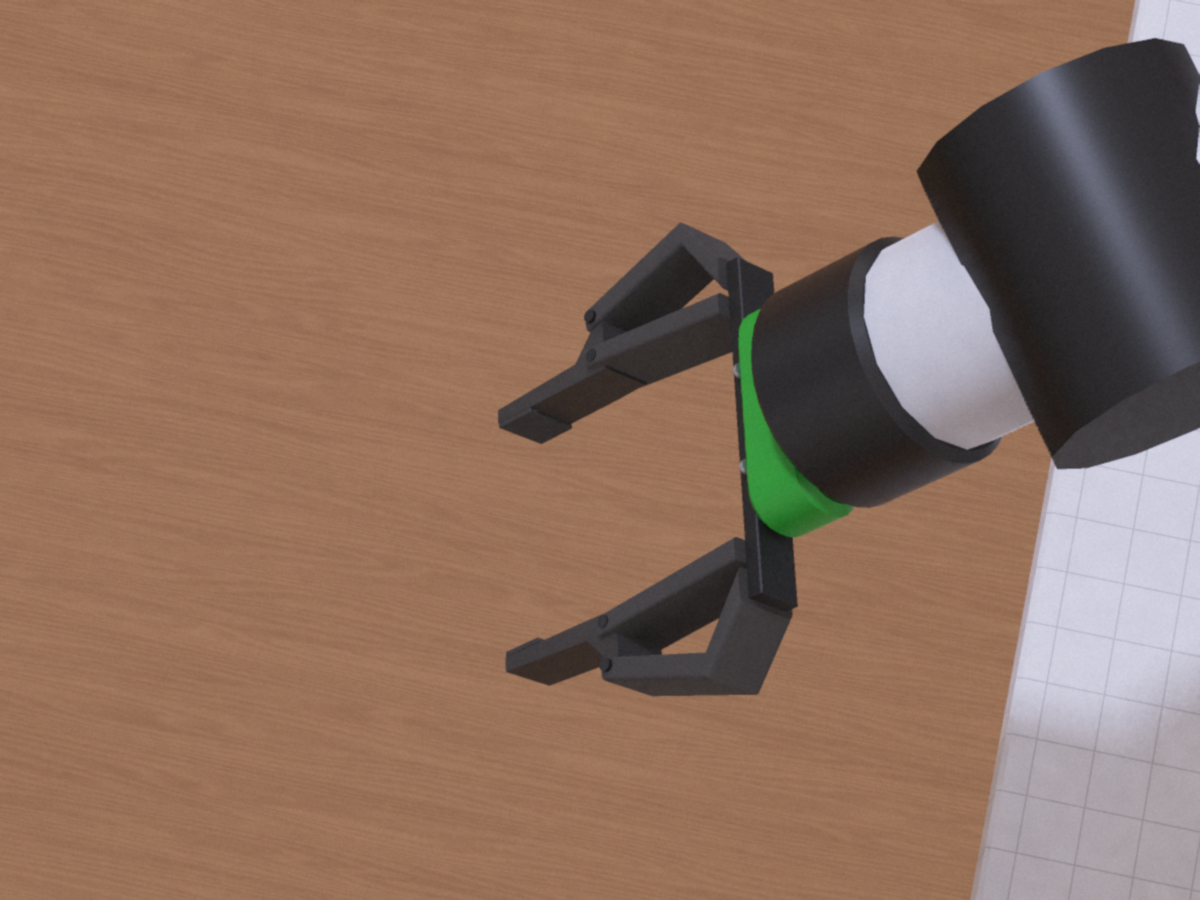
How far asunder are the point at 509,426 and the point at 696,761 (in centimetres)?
89.1

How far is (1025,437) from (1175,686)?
81.6 centimetres

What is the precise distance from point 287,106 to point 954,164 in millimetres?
1219

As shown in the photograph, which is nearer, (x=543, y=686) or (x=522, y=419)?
(x=522, y=419)

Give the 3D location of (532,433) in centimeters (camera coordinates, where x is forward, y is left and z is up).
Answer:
(112.5, 2.3, 0.6)

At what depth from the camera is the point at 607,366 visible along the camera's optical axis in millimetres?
1089

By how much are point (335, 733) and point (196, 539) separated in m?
0.151

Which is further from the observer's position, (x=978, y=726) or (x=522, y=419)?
(x=978, y=726)

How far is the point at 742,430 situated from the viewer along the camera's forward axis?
1.031 meters

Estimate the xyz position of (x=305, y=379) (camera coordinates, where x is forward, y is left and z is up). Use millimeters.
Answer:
(2052, 185, 44)

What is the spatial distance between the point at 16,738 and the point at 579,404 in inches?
38.00

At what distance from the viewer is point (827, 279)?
3.233 feet

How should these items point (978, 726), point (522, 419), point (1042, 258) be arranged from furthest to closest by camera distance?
point (978, 726) > point (522, 419) > point (1042, 258)

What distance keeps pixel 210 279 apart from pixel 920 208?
455mm

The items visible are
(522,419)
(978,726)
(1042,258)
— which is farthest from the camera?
(978,726)

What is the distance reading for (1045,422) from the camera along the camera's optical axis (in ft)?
3.038

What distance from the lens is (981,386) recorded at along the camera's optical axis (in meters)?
0.951

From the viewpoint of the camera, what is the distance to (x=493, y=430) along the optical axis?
6.700 ft

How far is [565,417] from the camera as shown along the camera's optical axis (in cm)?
111.9

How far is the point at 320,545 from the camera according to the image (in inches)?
79.62

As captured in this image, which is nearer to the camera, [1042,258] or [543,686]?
[1042,258]

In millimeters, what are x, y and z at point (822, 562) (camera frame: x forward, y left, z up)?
(2017, -138, -70)

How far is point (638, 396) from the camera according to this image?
6.719 ft
